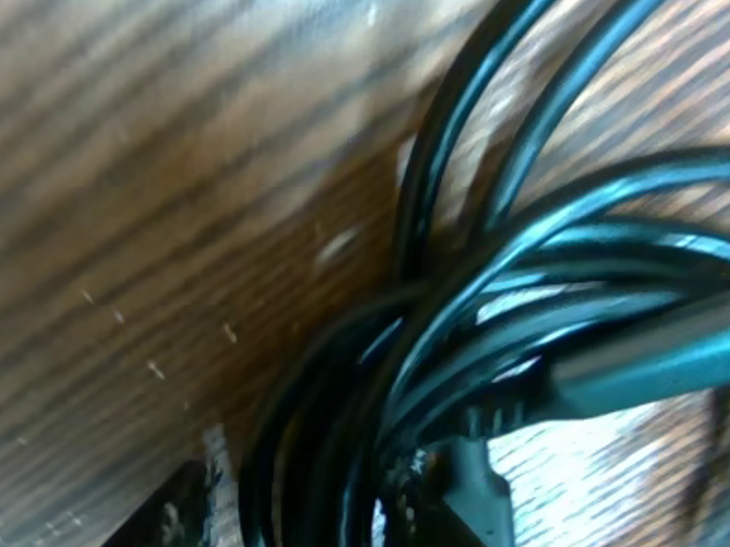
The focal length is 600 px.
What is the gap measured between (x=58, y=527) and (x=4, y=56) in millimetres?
74

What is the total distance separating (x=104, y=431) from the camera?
0.298 feet

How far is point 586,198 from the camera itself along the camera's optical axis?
0.09 meters

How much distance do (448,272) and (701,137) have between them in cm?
4.3

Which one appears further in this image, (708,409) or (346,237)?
(708,409)

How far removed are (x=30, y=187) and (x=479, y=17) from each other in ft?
0.21

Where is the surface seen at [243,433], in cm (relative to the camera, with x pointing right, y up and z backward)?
(-2.0, -2.6, -9.5)

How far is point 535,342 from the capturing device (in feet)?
0.28

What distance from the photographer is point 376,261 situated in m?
0.09

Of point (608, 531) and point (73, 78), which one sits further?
point (608, 531)

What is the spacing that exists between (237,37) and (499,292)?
4.9cm

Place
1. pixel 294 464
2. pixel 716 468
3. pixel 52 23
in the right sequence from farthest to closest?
pixel 716 468 > pixel 294 464 > pixel 52 23

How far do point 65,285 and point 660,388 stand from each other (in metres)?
0.08

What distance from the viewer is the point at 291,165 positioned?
83 mm

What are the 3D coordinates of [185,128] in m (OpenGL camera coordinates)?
(-0.024, 0.019, -0.079)

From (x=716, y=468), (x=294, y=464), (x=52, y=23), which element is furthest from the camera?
(x=716, y=468)

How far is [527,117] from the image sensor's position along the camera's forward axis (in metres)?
0.09

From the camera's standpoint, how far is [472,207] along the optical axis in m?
0.09

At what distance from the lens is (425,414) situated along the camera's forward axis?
8.6 cm

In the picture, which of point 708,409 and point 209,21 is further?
point 708,409

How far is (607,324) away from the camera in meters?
0.09

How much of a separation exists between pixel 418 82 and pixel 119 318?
54mm

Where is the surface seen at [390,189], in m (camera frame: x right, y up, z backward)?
(0.003, 0.012, -0.086)
